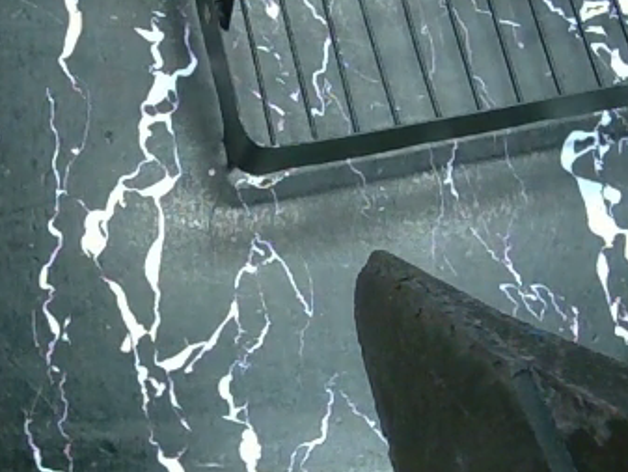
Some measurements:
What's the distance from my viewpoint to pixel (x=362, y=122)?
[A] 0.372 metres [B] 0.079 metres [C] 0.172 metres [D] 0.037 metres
[A] 0.372 metres
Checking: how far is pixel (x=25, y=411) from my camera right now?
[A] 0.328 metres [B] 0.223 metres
[A] 0.328 metres
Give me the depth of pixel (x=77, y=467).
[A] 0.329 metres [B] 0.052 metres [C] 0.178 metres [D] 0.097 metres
[A] 0.329 metres
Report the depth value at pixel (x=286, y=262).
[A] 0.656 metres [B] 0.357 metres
[B] 0.357 metres
